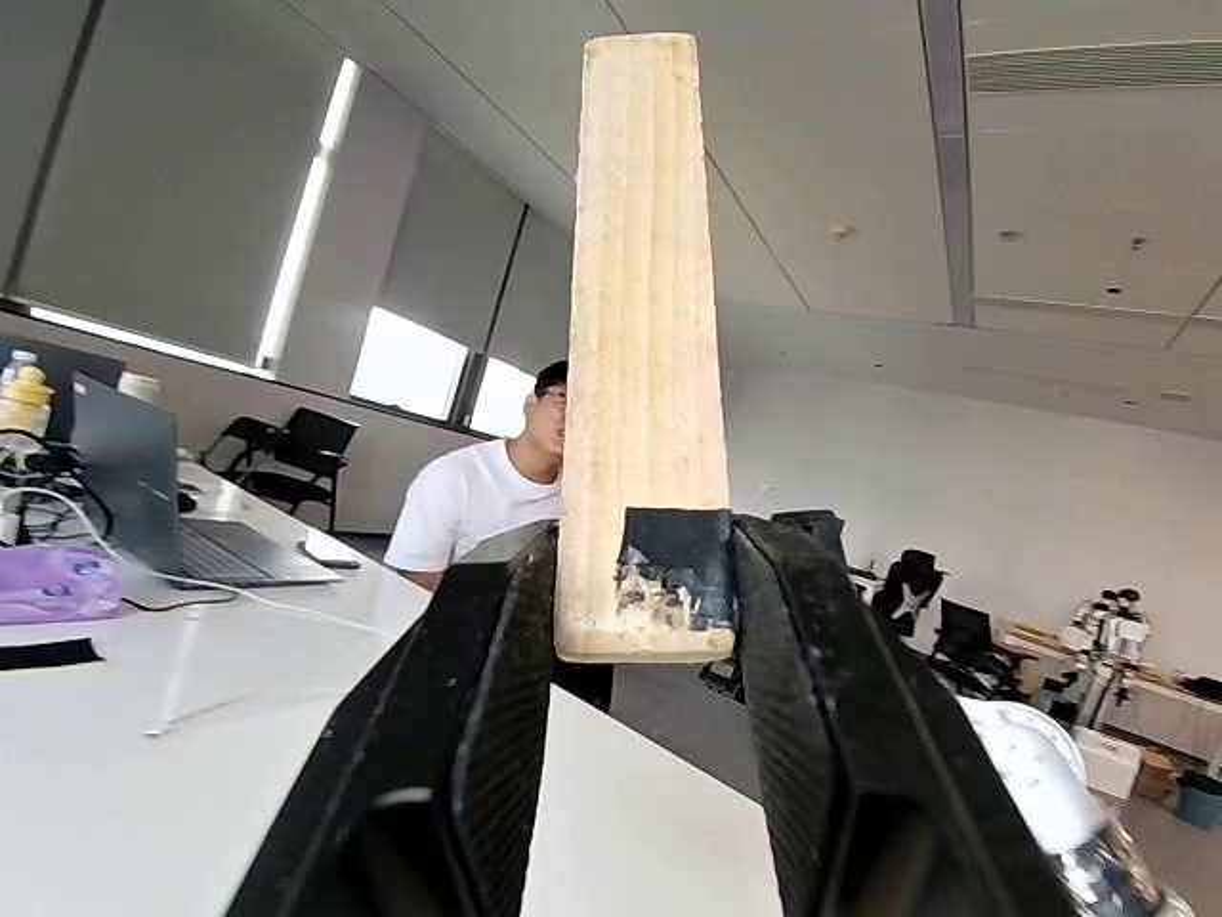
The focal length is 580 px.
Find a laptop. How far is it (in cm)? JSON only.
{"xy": [163, 480], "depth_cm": 75.4}
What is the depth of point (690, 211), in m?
0.121
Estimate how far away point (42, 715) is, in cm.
46.7
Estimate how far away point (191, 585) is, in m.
0.794
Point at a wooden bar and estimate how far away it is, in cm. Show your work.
Location: (644, 287)
Endpoints: (569, 347), (716, 347)
Size in the image = 716 − 569 = 147 px
True size ≈ 2.8 cm
Depth = focal length × true size ÷ size in the image = 580 × 2.8 ÷ 147 = 11.0 cm
